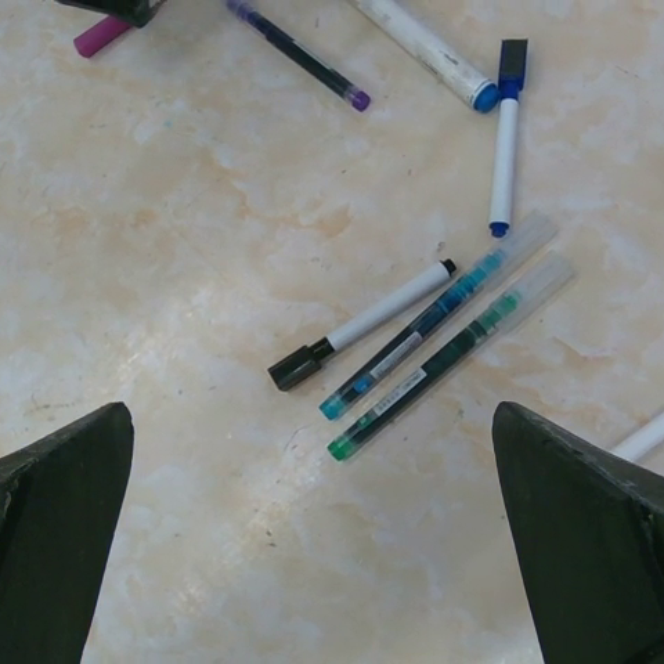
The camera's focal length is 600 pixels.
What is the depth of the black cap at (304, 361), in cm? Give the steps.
Real size ≈ 3.2 cm
Edge pixels: (274, 382), (329, 345)
Size in the image = √((329 − 274)² + (382 − 345)²) = 66 px
Depth = focal length × real size ÷ size in the image = 600 × 3.2 ÷ 66 = 29.1 cm
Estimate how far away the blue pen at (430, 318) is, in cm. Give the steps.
Real size ≈ 14.3 cm
Edge pixels: (321, 410), (549, 219)
Size in the image = √((549 − 321)² + (410 − 219)²) = 297 px
Depth = focal length × real size ÷ size in the image = 600 × 14.3 ÷ 297 = 28.9 cm
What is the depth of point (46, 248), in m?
0.354
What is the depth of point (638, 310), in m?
0.274
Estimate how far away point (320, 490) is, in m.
0.288
